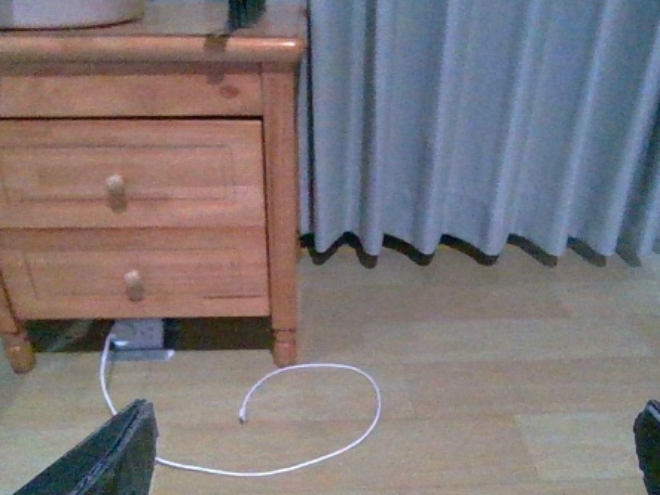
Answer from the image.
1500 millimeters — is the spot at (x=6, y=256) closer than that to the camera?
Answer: Yes.
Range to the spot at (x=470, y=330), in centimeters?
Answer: Depth: 107.9 centimeters.
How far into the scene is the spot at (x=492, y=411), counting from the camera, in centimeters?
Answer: About 88.7 centimeters from the camera.
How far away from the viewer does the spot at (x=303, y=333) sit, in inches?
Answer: That's 42.0 inches.
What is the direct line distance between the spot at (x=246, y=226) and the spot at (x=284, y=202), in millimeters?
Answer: ~66 millimeters
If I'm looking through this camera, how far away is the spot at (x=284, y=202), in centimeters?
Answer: That's 82.7 centimeters.
